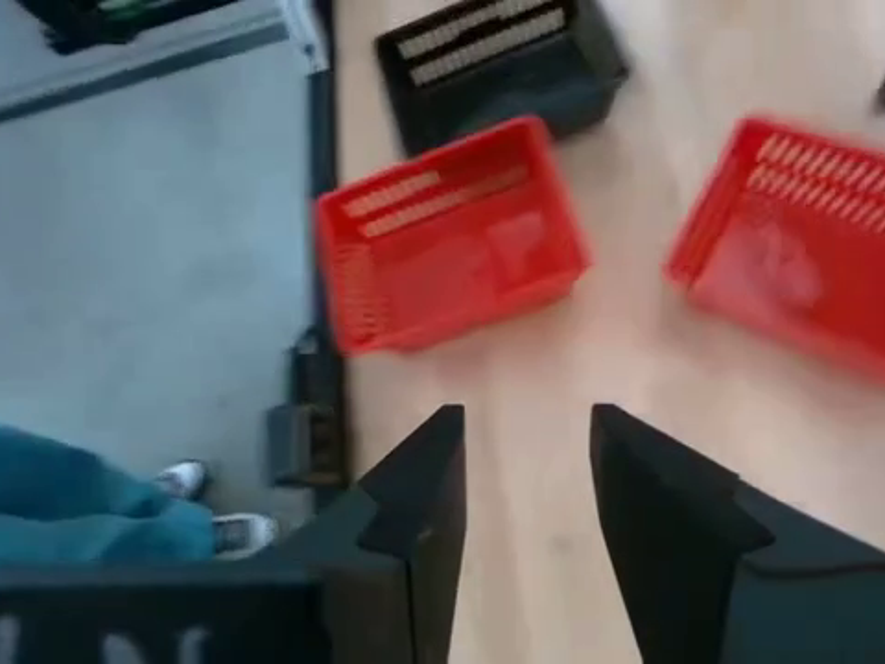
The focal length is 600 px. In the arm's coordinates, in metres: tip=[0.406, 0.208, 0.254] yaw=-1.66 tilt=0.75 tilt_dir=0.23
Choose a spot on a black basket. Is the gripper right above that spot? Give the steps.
Black basket: at (495, 61)
Where the gripper would land: (624, 511)
Gap right in the picture ≈ -0.070 m
Gap up in the picture ≈ 0.331 m
Picture right, in the arm's axes = (cos(yaw), sin(yaw)) = (cos(-1.66), sin(-1.66)) = (-0.089, -0.996)
Picture up, in the arm's axes = (-sin(yaw), cos(yaw)) = (0.996, -0.089)
Move = gap right × picture right + gap up × picture up = -0.070 × (-0.089, -0.996) + 0.331 × (0.996, -0.089) = (0.336, 0.040) m
Goal = tip + move = (0.406, 0.208) + (0.336, 0.040) = (0.742, 0.248) m
Distance to move = √(0.336² + 0.040²) = 0.338 m
Lined up (within 0.02 m)? 0.338 ≥ 0.02, so no
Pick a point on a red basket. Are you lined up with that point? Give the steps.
Red basket: at (860, 251)
Where the gripper would land: (624, 511)
Gap right in the picture ≈ 0.150 m
Gap up in the picture ≈ 0.147 m
Picture right, in the arm's axes = (cos(yaw), sin(yaw)) = (cos(-1.66), sin(-1.66)) = (-0.089, -0.996)
Picture up, in the arm's axes = (-sin(yaw), cos(yaw)) = (0.996, -0.089)
Move = gap right × picture right + gap up × picture up = 0.150 × (-0.089, -0.996) + 0.147 × (0.996, -0.089) = (0.133, -0.162) m
Goal = tip + move = (0.406, 0.208) + (0.133, -0.162) = (0.539, 0.046) m
Distance to move = √(0.133² + (-0.162)²) = 0.210 m
Lined up (within 0.02 m)? 0.210 ≥ 0.02, so no
